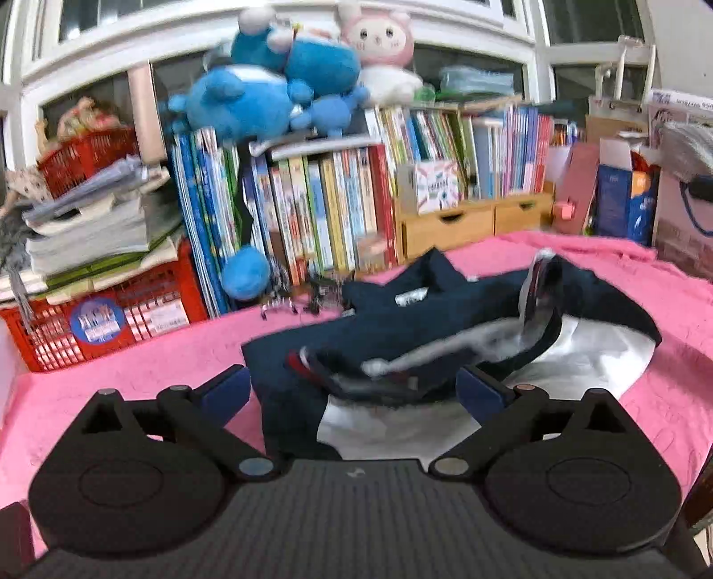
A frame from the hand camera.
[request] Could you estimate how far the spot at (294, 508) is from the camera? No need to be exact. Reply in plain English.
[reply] The distance from the camera to the spot at (294, 508) is 2 inches.
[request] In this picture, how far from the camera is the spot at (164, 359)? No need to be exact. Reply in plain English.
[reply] The distance between the camera and the spot at (164, 359) comes out to 16 inches.
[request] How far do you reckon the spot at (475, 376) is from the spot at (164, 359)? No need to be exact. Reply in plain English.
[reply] As the crow flies, the spot at (475, 376) to the spot at (164, 359) is 16 inches.
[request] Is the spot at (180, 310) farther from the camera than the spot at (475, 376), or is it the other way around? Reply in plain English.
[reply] Of the spot at (180, 310) and the spot at (475, 376), the more distant from the viewpoint is the spot at (180, 310).
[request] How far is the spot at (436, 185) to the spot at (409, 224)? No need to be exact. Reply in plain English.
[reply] Going straight from the spot at (436, 185) to the spot at (409, 224) covers 4 inches.
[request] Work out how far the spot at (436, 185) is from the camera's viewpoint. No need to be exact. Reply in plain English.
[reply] The spot at (436, 185) sits 23 inches from the camera.
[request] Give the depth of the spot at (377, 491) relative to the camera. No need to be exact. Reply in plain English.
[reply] The distance between the lens and the spot at (377, 491) is 2 inches.
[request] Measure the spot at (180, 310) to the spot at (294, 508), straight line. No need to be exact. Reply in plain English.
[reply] The straight-line distance between the spot at (180, 310) and the spot at (294, 508) is 19 inches.
